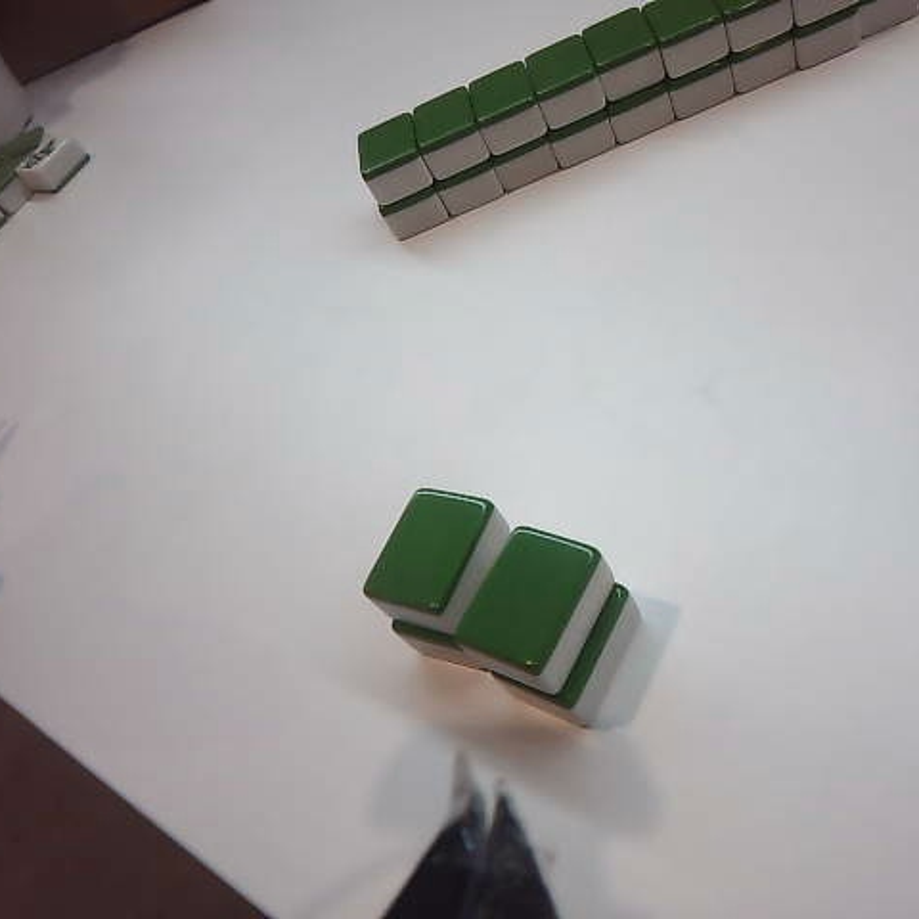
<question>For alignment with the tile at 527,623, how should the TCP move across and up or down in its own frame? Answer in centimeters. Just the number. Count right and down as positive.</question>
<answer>-0.5, 9.6</answer>
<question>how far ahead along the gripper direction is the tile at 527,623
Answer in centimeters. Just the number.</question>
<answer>13.3</answer>
